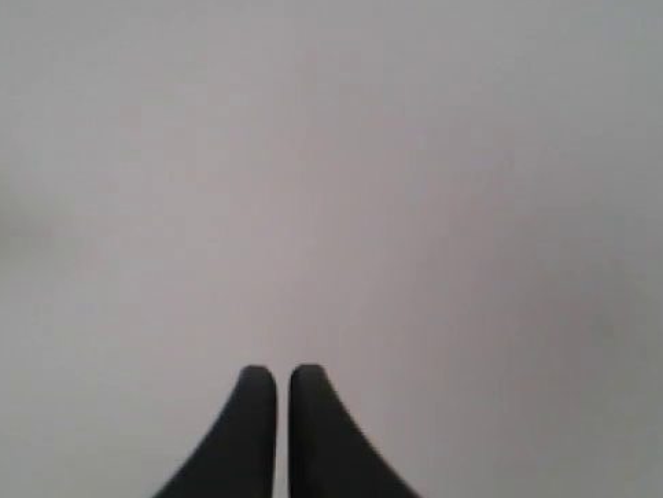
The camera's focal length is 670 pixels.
(1) How far from the surface at (78, 154) is the surface at (413, 87)?
(a) 5.9 inches
(b) 12.6 inches
(c) 26.7 inches
(d) 2.8 inches
Solution: b
(2) Need depth of the surface at (2, 191) from the camera.
(a) 50.7 inches
(b) 102.3 inches
(c) 25.1 inches
Solution: c
(3) Estimate the distance from the camera to the surface at (413, 87).
(a) 33.6 inches
(b) 23.5 inches
(c) 47.8 inches
(d) 68.2 inches
Solution: b
(4) I want to know how far the surface at (323, 166) is from the camera.
(a) 24.1 inches
(b) 156.3 inches
(c) 83.8 inches
(d) 45.0 inches
Solution: a
